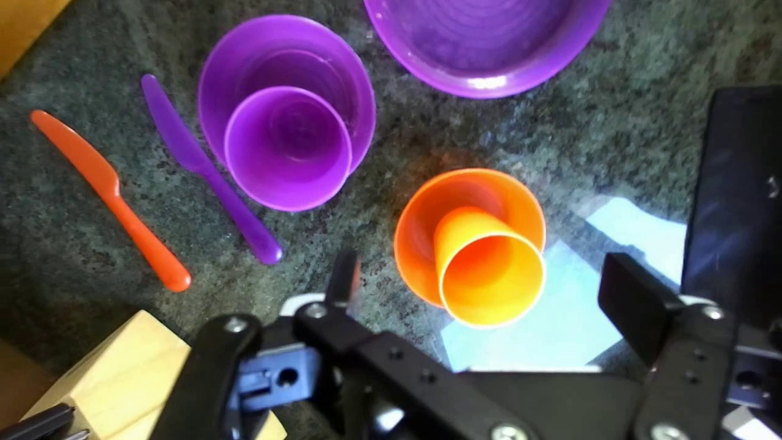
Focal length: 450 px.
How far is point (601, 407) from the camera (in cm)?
8.5
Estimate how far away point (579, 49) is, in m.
0.332
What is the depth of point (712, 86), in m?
0.373
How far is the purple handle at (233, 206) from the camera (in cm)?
37.1
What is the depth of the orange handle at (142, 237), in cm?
35.9
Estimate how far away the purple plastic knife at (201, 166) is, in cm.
34.4
